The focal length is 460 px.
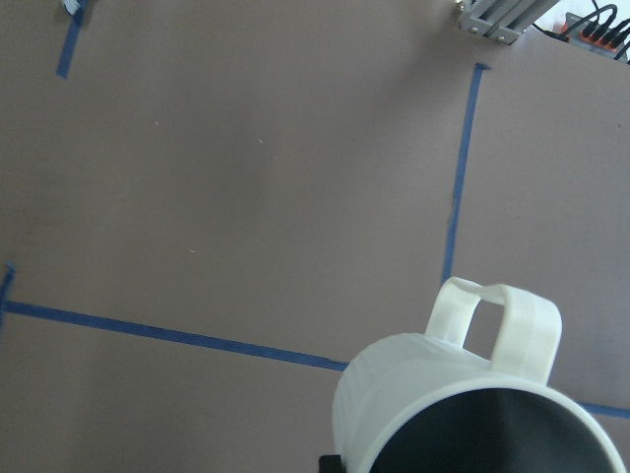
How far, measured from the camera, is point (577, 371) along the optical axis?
489 millimetres

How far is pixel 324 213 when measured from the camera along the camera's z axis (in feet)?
1.483

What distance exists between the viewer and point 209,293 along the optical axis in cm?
42.4

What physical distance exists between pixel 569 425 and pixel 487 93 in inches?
16.01

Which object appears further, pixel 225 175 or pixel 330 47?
pixel 330 47

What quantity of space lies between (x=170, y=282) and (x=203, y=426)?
0.435ft

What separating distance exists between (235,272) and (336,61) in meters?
0.236

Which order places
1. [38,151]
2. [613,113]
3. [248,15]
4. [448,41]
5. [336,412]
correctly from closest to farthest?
[336,412] < [38,151] < [248,15] < [448,41] < [613,113]

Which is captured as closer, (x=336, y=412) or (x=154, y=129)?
(x=336, y=412)

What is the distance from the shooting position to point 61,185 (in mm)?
408

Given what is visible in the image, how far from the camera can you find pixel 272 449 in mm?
421

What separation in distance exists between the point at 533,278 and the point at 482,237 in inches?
2.80

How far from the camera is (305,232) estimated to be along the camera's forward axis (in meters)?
0.447

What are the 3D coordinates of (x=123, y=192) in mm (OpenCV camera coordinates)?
(-175, -42, 418)

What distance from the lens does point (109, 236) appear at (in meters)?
0.412

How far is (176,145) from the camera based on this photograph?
430mm

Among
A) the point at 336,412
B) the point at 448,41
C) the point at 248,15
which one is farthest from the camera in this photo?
the point at 448,41

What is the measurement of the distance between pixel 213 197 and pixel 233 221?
2.9cm

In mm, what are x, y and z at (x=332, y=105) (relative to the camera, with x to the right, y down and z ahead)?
(17, -135, 463)

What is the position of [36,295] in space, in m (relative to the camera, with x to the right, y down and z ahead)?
(-0.241, 0.048, 0.396)

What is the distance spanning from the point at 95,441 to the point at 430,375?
34.7 centimetres

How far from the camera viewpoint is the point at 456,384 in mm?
155

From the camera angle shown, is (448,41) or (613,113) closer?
(448,41)
